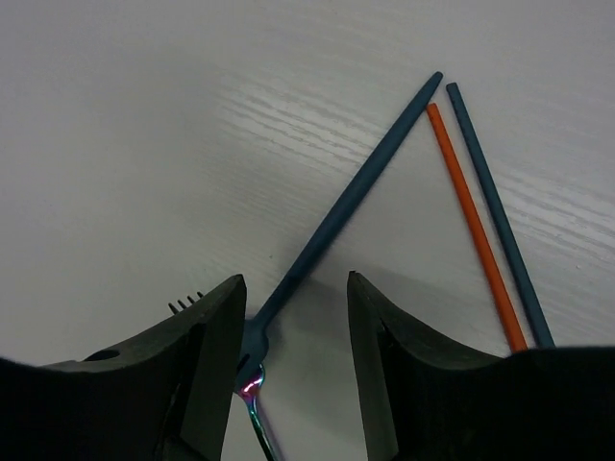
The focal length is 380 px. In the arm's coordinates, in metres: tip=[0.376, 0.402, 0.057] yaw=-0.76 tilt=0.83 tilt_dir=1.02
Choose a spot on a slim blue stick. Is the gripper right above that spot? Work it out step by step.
Slim blue stick: pixel (543, 338)
Going straight down, the gripper lands at: (308, 273)
Error right in the picture ≈ 0.096 m
Error up in the picture ≈ -0.025 m
Picture right, in the arm's axes = (cos(yaw), sin(yaw)) = (cos(-0.76), sin(-0.76)) = (0.725, -0.689)
Picture up, in the arm's axes = (-sin(yaw), cos(yaw)) = (0.689, 0.725)
Move = error right · picture right + error up · picture up = 0.096 · (0.725, -0.689) + (-0.025) · (0.689, 0.725) = (0.052, -0.084) m
Target = tip + move = (0.376, 0.402) + (0.052, -0.084) = (0.428, 0.318) m
Length of the move = √(0.052² + (-0.084)²) = 0.099 m
Lined up (within 0.02 m)? 0.099 ≥ 0.02, so no
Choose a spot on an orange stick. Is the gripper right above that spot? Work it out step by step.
Orange stick: pixel (513, 331)
Going straight down, the gripper lands at: (308, 273)
Error right in the picture ≈ 0.085 m
Error up in the picture ≈ -0.023 m
Picture right, in the arm's axes = (cos(yaw), sin(yaw)) = (cos(-0.76), sin(-0.76)) = (0.725, -0.689)
Picture up, in the arm's axes = (-sin(yaw), cos(yaw)) = (0.689, 0.725)
Move = error right · picture right + error up · picture up = 0.085 · (0.725, -0.689) + (-0.023) · (0.689, 0.725) = (0.046, -0.075) m
Target = tip + move = (0.376, 0.402) + (0.046, -0.075) = (0.422, 0.327) m
Length of the move = √(0.046² + (-0.075)²) = 0.088 m
Lined up (within 0.02 m)? 0.088 ≥ 0.02, so no
